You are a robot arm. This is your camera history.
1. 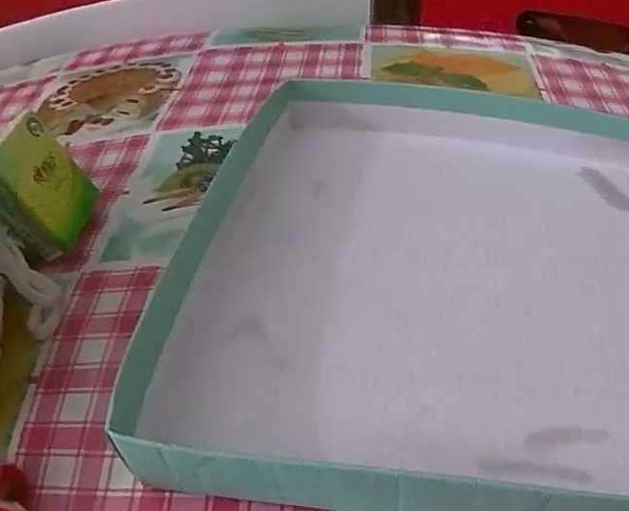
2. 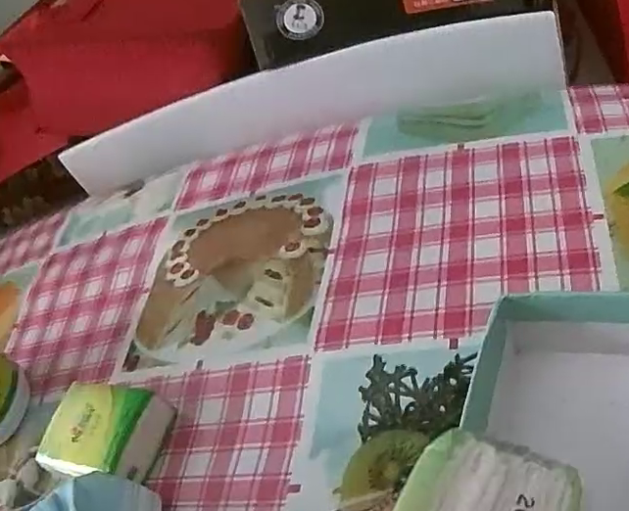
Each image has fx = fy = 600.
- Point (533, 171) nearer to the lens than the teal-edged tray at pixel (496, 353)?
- No.
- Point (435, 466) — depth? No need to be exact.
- ~75 millimetres.
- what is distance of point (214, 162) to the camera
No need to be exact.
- ~414 millimetres.
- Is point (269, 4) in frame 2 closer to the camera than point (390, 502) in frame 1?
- No.
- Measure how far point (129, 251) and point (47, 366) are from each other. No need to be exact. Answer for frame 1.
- ~71 millimetres.
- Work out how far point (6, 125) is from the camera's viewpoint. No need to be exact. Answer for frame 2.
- ~582 millimetres.
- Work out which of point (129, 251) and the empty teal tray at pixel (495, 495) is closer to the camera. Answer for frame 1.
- The empty teal tray at pixel (495, 495).
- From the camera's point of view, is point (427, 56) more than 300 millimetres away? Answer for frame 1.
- Yes.
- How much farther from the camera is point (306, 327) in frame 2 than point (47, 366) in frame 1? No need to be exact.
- 41 millimetres.
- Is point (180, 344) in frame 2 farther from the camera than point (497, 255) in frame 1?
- Yes.
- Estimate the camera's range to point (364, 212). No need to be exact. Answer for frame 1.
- ~280 millimetres.
